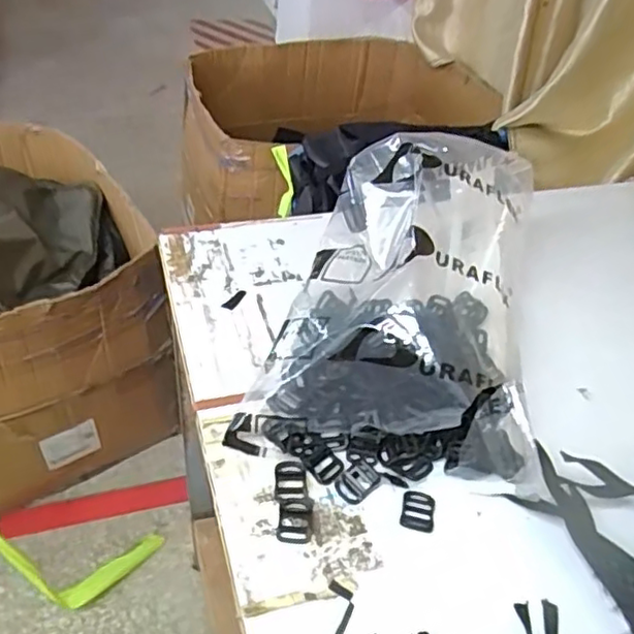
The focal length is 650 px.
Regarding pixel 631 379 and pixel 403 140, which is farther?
pixel 631 379

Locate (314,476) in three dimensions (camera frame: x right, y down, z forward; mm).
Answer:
(-2, 132, 540)

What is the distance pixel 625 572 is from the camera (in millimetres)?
484

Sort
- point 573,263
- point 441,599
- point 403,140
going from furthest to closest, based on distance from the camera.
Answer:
point 573,263, point 403,140, point 441,599

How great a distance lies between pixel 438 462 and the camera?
1.811ft

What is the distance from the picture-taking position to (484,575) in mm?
493

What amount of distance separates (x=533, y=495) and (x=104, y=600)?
930 mm

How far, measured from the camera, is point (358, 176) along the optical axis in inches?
23.03

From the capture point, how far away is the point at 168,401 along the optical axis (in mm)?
1340

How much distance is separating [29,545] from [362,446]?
0.925 meters

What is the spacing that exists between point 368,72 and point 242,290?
3.826ft

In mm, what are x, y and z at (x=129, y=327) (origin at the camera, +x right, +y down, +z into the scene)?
(-321, 19, 1118)

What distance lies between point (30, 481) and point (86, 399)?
20.5 cm

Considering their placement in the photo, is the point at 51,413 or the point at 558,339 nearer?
the point at 558,339

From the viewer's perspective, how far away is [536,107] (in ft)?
3.875

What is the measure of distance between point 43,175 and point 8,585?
772 millimetres

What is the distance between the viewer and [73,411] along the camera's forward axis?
1155 mm

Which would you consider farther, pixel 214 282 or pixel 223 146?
pixel 223 146

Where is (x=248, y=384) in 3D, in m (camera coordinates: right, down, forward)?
(-0.063, 0.062, 0.600)

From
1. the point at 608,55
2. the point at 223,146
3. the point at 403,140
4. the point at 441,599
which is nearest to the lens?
the point at 441,599

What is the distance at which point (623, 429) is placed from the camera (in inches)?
24.16

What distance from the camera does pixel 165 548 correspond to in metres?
1.238

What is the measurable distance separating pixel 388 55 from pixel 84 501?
125.9 centimetres
